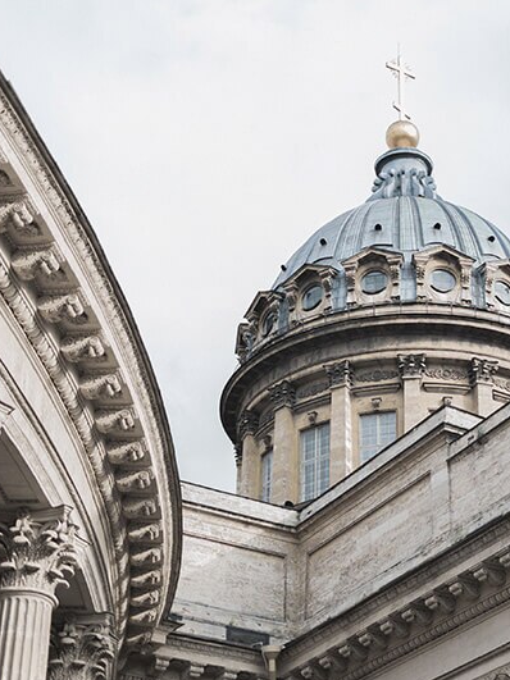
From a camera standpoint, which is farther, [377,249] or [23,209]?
[377,249]

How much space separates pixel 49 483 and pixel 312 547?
578 inches

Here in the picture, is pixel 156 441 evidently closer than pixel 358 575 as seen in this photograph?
Yes

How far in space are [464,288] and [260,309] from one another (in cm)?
648

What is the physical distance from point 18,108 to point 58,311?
2866mm

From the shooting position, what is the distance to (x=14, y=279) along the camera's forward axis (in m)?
16.0

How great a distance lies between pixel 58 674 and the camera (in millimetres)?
19717

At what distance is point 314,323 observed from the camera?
4112 centimetres

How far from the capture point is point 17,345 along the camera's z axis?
16.4 metres

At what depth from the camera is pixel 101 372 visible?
17.8m

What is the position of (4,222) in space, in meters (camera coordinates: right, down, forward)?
(-2.65, -1.25, 15.21)

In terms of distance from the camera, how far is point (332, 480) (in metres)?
38.6

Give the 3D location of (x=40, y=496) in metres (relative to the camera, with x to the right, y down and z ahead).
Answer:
(-2.53, 1.84, 16.91)

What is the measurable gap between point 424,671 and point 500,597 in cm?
234

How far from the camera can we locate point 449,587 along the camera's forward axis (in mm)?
23640

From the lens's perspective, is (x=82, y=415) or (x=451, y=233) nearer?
(x=82, y=415)

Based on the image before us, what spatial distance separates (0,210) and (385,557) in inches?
591

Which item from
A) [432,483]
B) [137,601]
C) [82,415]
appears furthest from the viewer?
[432,483]

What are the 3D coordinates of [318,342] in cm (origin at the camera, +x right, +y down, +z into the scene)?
(181, 7, 4089)

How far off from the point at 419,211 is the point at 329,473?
10814mm

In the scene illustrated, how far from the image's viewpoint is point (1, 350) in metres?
15.8

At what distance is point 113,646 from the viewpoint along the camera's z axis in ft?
67.5

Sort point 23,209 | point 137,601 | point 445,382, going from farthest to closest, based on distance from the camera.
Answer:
point 445,382 > point 137,601 > point 23,209
